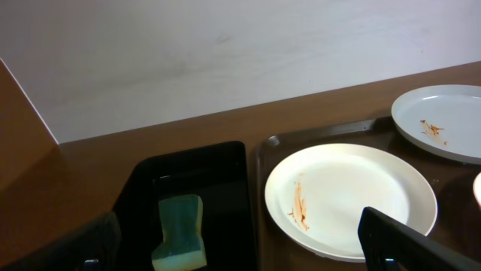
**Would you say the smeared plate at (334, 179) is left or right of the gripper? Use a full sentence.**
Relative to the gripper, the smeared plate at (334, 179) is on the right.

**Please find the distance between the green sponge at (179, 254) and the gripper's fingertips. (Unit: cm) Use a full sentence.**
The green sponge at (179, 254) sits 18.9 cm from the gripper's fingertips.

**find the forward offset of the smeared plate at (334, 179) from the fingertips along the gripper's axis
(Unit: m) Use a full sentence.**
Moving straight along its axis, the tool tip reaches the level of the smeared plate at (334, 179) after 0.208 m.

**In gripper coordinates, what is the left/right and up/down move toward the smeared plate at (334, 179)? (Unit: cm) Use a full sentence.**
It's 13.0 cm to the right and 13.2 cm down in the gripper's frame.

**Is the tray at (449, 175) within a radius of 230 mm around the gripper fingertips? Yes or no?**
No.

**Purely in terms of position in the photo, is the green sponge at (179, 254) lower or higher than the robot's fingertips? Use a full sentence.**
The green sponge at (179, 254) is lower in the photo.

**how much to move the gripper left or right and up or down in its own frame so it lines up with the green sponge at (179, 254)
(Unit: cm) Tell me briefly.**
Move 6.4 cm to the left and 14.8 cm down.

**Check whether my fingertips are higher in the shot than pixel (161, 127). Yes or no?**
No.

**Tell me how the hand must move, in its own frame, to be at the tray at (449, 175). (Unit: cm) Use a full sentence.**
Move the gripper 26.3 cm to the right, 10.7 cm down and 18.2 cm forward.

